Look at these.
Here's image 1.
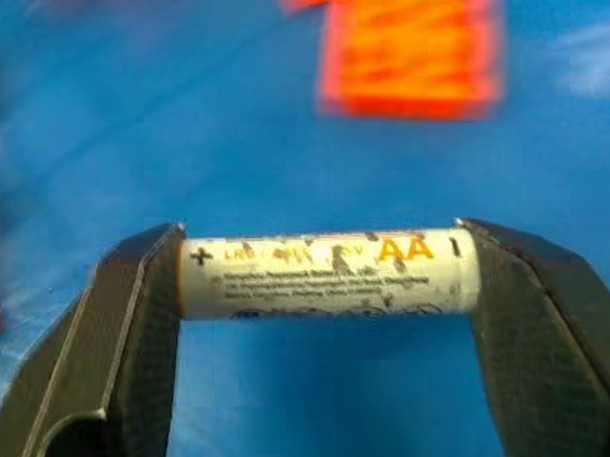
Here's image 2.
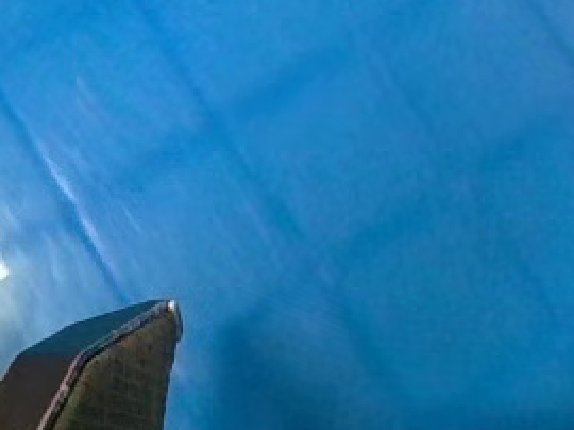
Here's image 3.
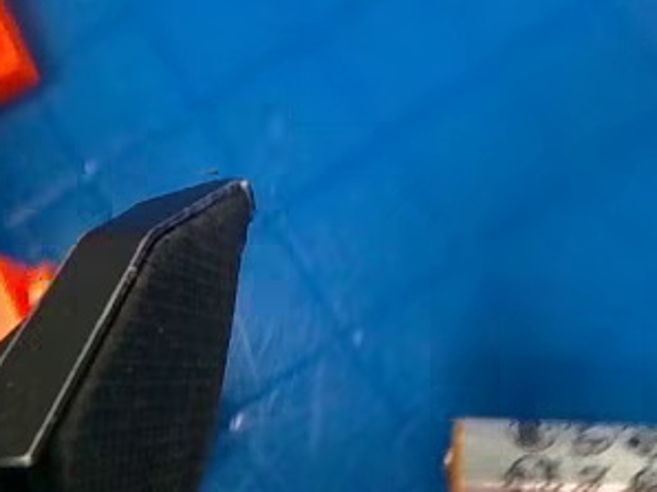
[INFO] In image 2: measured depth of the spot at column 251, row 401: 12 centimetres
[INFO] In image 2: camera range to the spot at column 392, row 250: 13 centimetres
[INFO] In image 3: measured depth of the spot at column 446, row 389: 15 centimetres
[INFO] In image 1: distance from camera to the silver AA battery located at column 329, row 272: 10 centimetres
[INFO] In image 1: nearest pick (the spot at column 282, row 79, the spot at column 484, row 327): the spot at column 484, row 327
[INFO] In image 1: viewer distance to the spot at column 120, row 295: 7 centimetres
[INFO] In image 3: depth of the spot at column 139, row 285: 8 centimetres
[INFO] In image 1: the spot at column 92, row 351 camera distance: 7 centimetres
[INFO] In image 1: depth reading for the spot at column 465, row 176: 14 centimetres
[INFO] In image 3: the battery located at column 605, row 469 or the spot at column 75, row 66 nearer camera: the battery located at column 605, row 469
